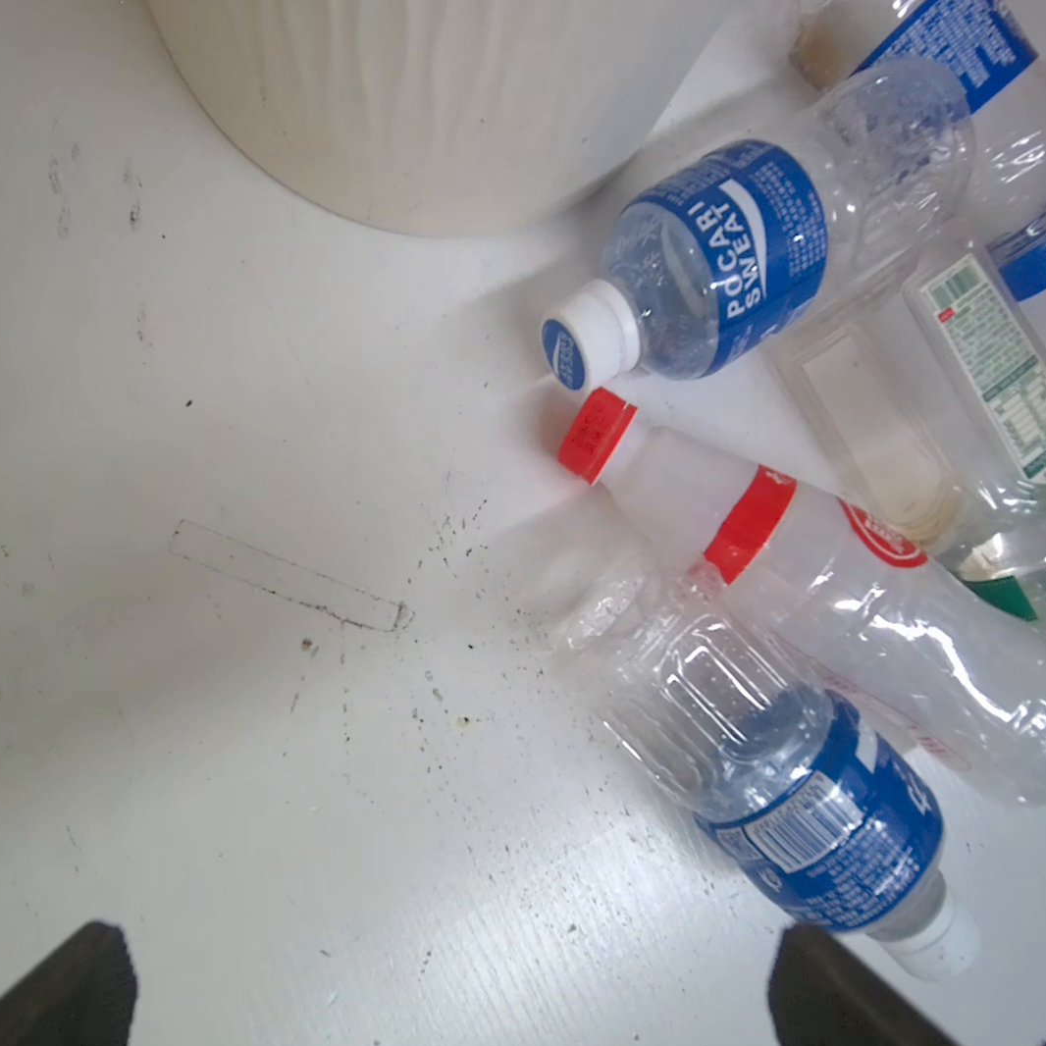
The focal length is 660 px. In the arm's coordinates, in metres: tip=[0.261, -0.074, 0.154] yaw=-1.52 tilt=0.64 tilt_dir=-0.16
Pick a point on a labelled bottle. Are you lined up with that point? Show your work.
Labelled bottle: at (773, 223)
Spot straight below the gripper: (392, 805)
Error right in the image ~ 0.114 m
Error up in the image ~ 0.171 m
Image right, in the arm's axes = (cos(yaw), sin(yaw)) = (cos(-1.52), sin(-1.52)) = (0.051, -0.999)
Image up, in the arm's axes = (-sin(yaw), cos(yaw)) = (0.999, 0.051)
Move = error right * image right + error up * image up = 0.114 * (0.051, -0.999) + 0.171 * (0.999, 0.051) = (0.177, -0.105) m
Target = tip + move = (0.261, -0.074) + (0.177, -0.105) = (0.438, -0.179) m
Distance to move = sqrt(0.177**2 + (-0.105)**2) = 0.206 m
Lined up (within 0.02 m)? 0.206 >= 0.02, so no
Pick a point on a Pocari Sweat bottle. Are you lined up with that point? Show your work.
Pocari Sweat bottle: at (760, 750)
Spot straight below the gripper: (392, 805)
Error right in the image ~ 0.105 m
Error up in the image ~ 0.020 m
Image right, in the arm's axes = (cos(yaw), sin(yaw)) = (cos(-1.52), sin(-1.52)) = (0.051, -0.999)
Image up, in the arm's axes = (-sin(yaw), cos(yaw)) = (0.999, 0.051)
Move = error right * image right + error up * image up = 0.105 * (0.051, -0.999) + 0.020 * (0.999, 0.051) = (0.025, -0.104) m
Target = tip + move = (0.261, -0.074) + (0.025, -0.104) = (0.286, -0.178) m
Distance to move = sqrt(0.025**2 + (-0.104)**2) = 0.107 m
Lined up (within 0.02 m)? 0.107 >= 0.02, so no
